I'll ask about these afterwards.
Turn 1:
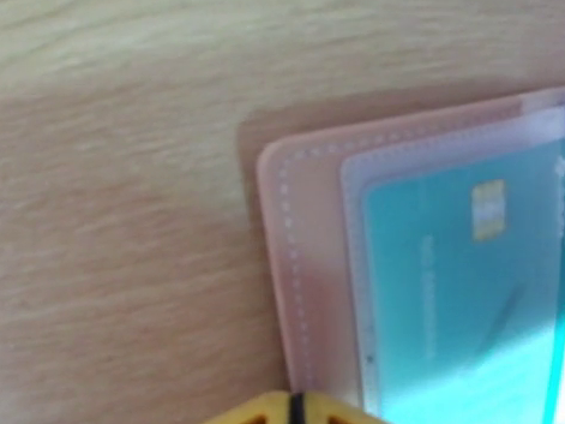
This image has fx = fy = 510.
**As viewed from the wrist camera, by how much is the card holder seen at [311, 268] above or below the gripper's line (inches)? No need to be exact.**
Up by 1 inch.

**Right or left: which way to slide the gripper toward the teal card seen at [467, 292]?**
Right.

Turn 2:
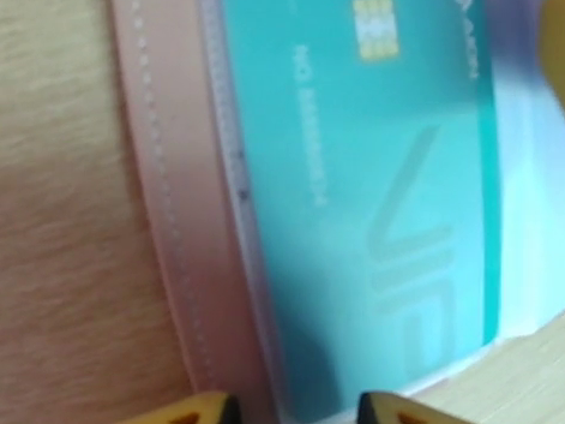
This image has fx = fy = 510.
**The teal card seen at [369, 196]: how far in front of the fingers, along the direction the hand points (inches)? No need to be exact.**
Around 1 inch.

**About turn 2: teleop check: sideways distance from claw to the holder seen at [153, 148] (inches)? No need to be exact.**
Left by 1 inch.

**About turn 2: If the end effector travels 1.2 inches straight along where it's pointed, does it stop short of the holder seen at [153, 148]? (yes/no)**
No.

